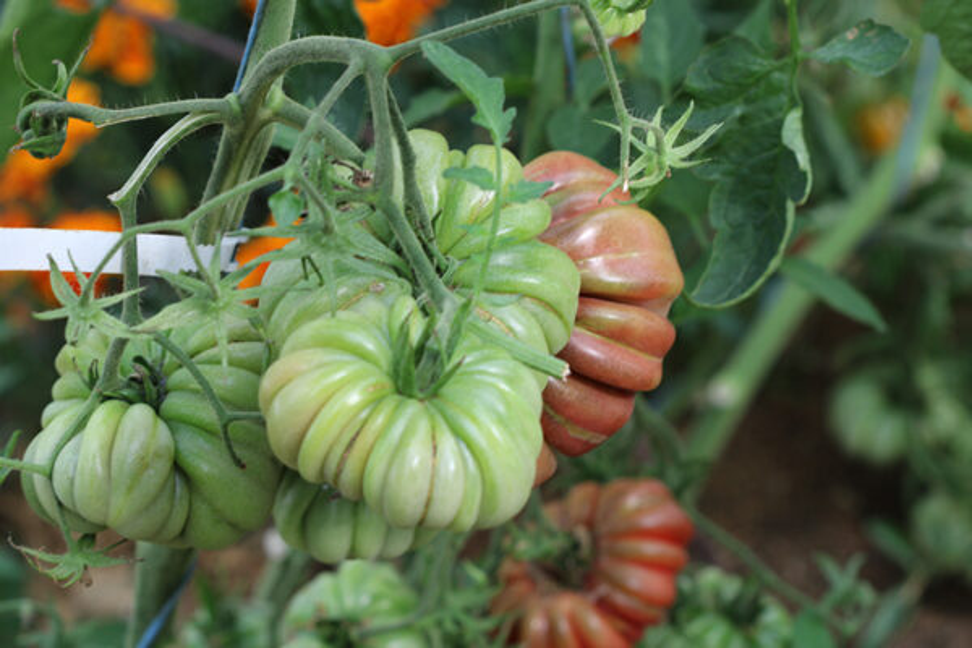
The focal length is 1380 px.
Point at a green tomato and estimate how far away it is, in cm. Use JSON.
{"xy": [402, 430], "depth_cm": 37.8}
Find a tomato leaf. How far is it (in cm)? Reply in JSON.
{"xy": [747, 166], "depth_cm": 54.4}
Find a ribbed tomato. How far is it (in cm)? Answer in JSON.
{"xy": [605, 300], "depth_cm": 45.4}
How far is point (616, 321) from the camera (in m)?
0.449
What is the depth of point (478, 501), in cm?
38.6
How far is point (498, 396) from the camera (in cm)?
38.3
